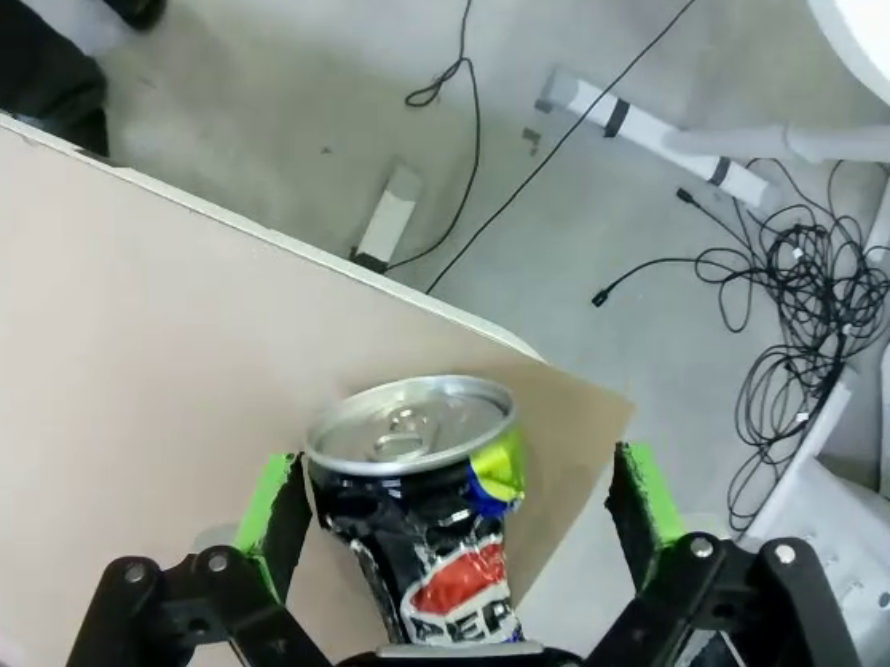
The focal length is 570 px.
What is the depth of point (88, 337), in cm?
15.9
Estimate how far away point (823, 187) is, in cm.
101.9
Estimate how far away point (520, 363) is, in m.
0.164
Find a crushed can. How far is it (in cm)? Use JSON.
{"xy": [413, 469], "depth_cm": 11.5}
